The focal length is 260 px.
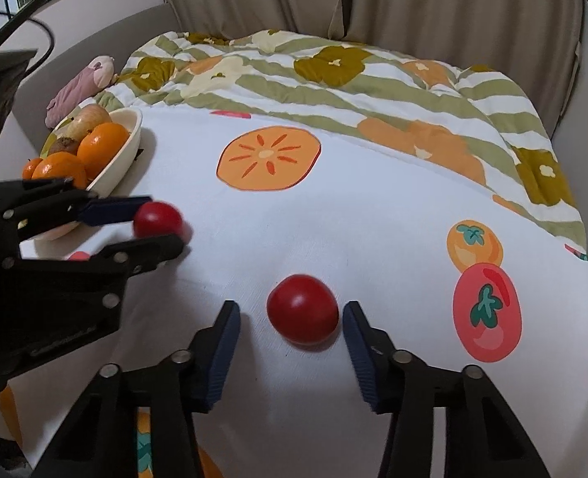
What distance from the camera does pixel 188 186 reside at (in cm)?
18.5

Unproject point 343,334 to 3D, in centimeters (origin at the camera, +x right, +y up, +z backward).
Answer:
(2.4, -4.5, -11.3)

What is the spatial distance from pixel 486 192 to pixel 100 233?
343mm

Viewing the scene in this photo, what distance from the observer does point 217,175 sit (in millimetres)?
188

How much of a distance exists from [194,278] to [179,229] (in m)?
0.03

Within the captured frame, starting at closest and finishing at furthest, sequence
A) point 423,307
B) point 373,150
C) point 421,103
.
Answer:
point 423,307
point 373,150
point 421,103

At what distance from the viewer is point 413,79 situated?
54.5cm

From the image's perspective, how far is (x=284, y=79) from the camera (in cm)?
65.1

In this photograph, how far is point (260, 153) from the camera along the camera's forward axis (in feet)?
0.65

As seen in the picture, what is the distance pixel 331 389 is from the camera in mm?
105

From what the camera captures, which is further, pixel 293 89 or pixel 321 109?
pixel 293 89

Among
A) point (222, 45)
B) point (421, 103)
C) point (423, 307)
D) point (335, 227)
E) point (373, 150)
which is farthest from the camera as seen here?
point (222, 45)

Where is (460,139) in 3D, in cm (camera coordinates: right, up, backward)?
(36.3, 21.8, -43.6)

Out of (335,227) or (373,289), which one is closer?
(373,289)

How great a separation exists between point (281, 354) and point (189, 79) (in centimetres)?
98.9

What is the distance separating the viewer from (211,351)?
0.08 metres

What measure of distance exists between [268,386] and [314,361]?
0.084 ft

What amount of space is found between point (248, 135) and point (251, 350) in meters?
0.18

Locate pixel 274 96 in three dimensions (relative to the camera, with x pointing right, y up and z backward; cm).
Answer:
(-5.1, 38.6, -61.3)

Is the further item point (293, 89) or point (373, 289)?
point (293, 89)

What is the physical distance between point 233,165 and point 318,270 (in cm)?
11.1

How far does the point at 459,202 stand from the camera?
0.16 m

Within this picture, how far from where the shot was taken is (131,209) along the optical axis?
14.3 centimetres
